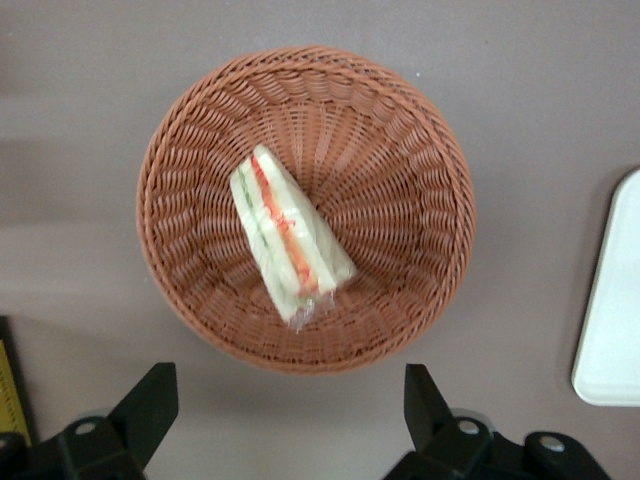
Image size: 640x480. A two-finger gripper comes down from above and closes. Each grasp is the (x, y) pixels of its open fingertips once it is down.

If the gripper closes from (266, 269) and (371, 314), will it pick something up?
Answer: No

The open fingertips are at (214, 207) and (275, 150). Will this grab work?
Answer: No

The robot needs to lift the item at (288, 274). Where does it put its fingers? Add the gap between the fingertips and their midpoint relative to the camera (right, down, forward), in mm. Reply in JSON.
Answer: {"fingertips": [[266, 299], [337, 236]], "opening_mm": 77, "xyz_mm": [-17, 18, 298]}

